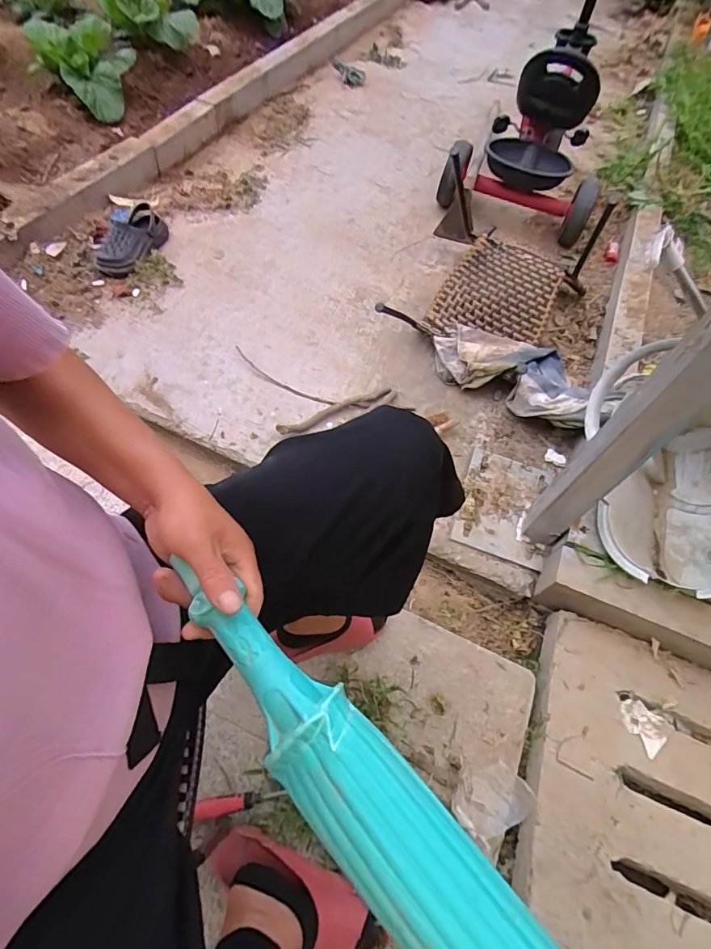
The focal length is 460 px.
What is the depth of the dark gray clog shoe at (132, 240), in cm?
132.0
